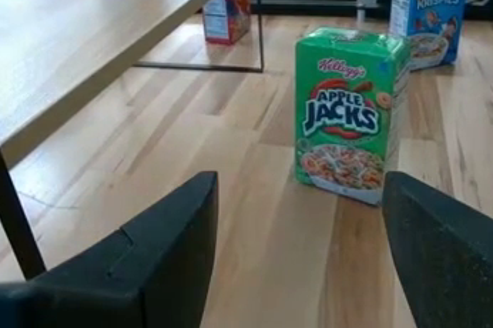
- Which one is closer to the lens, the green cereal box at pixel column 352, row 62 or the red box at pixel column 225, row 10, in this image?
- Closer: the green cereal box
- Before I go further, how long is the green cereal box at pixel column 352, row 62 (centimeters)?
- 12.4 centimeters, roughly.
